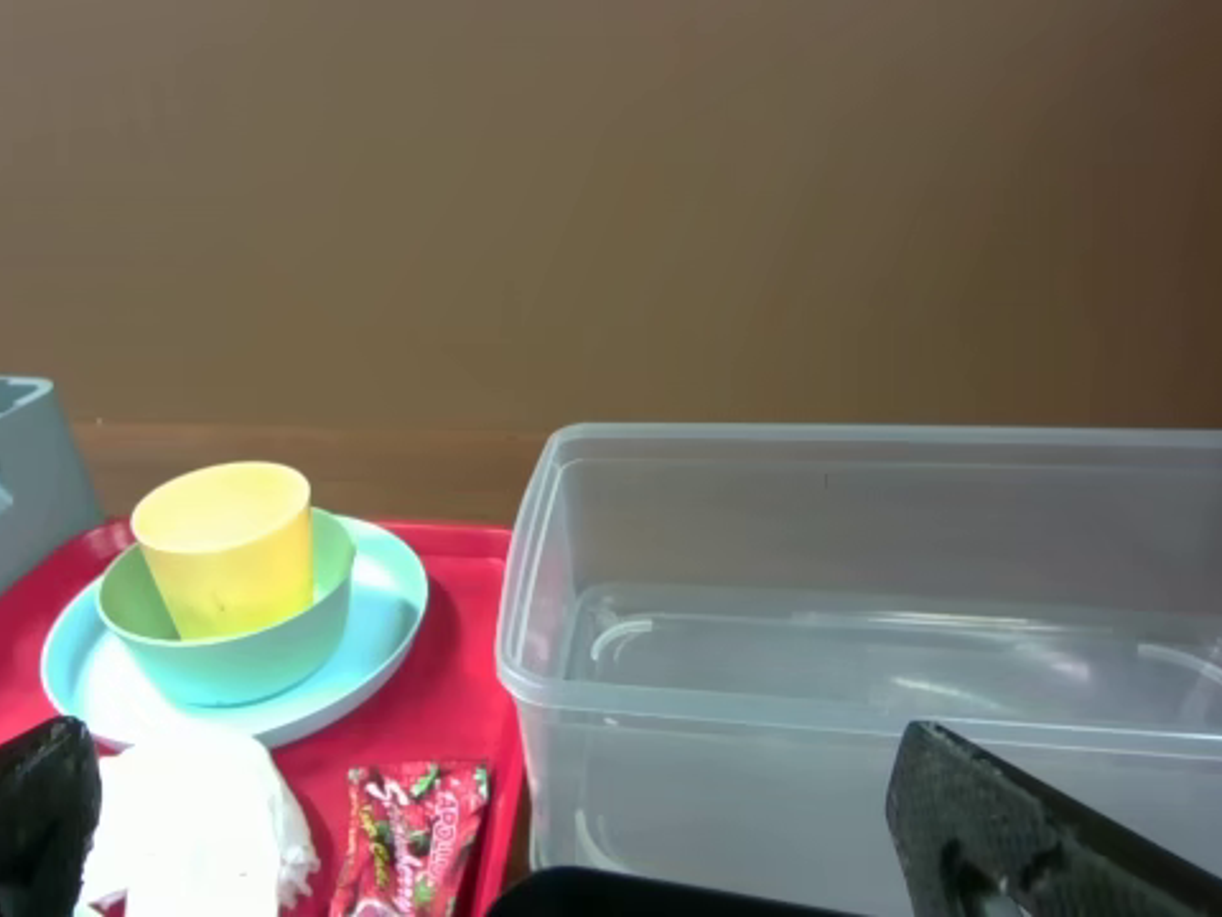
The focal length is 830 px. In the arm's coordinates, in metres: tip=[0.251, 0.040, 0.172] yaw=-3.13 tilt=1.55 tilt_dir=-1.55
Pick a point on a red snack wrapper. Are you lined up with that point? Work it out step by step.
Red snack wrapper: pixel (418, 801)
Spot straight below the gripper: below the image
Gap right in the image ≈ -0.039 m
Gap up in the image ≈ 0.152 m
Image right, in the arm's axes = (cos(yaw), sin(yaw)) = (cos(-3.13), sin(-3.13)) = (-1.000, -0.012)
Image up, in the arm's axes = (-sin(yaw), cos(yaw)) = (0.012, -1.000)
Move = gap right * image right + gap up * image up = -0.039 * (-1.000, -0.012) + 0.152 * (0.012, -1.000) = (0.041, -0.152) m
Target = tip + move = (0.251, 0.040) + (0.041, -0.152) = (0.292, -0.112) m
Distance to move = sqrt(0.041^2 + (-0.152)^2) = 0.157 m
Lined up (within 0.02 m)? 0.157 >= 0.02, so no
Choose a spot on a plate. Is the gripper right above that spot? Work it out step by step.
Plate: pixel (98, 689)
Spot straight below the gripper: below the image
Gap right in the image ≈ -0.195 m
Gap up in the image ≈ 0.225 m
Image right, in the arm's axes = (cos(yaw), sin(yaw)) = (cos(-3.13), sin(-3.13)) = (-1.000, -0.012)
Image up, in the arm's axes = (-sin(yaw), cos(yaw)) = (0.012, -1.000)
Move = gap right * image right + gap up * image up = -0.195 * (-1.000, -0.012) + 0.225 * (0.012, -1.000) = (0.198, -0.223) m
Target = tip + move = (0.251, 0.040) + (0.198, -0.223) = (0.449, -0.183) m
Distance to move = sqrt(0.198^2 + (-0.223)^2) = 0.298 m
Lined up (within 0.02 m)? 0.298 >= 0.02, so no
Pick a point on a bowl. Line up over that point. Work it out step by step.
Bowl: pixel (210, 671)
Spot straight below the gripper: below the image
Gap right in the image ≈ -0.127 m
Gap up in the image ≈ 0.196 m
Image right, in the arm's axes = (cos(yaw), sin(yaw)) = (cos(-3.13), sin(-3.13)) = (-1.000, -0.012)
Image up, in the arm's axes = (-sin(yaw), cos(yaw)) = (0.012, -1.000)
Move = gap right * image right + gap up * image up = -0.127 * (-1.000, -0.012) + 0.196 * (0.012, -1.000) = (0.129, -0.194) m
Target = tip + move = (0.251, 0.040) + (0.129, -0.194) = (0.380, -0.154) m
Distance to move = sqrt(0.129^2 + (-0.194)^2) = 0.233 m
Lined up already (within 0.02 m)? 0.233 >= 0.02, so no
